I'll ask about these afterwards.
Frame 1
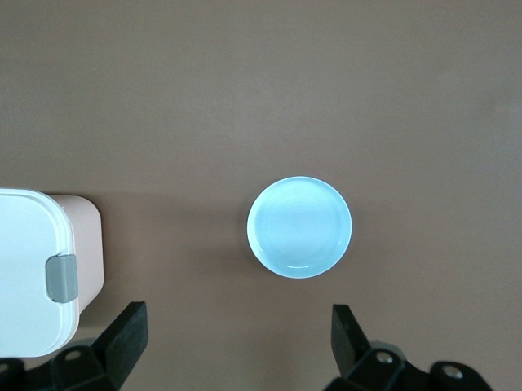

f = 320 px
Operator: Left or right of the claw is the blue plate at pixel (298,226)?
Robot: Right
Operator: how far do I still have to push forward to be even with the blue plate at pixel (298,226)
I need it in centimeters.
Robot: 40.6 cm
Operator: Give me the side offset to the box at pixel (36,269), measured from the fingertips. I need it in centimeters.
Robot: 29.8 cm left
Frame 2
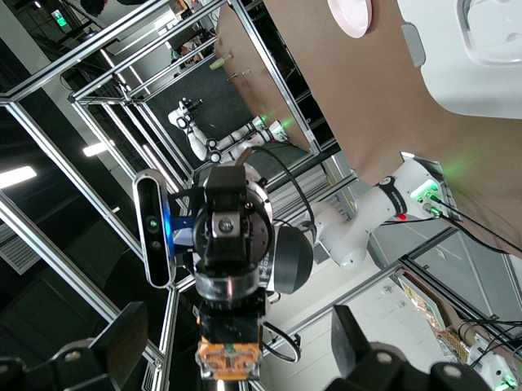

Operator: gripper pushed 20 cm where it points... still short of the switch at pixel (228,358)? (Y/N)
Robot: N
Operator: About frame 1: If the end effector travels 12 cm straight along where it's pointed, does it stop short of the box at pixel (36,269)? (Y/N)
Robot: Y
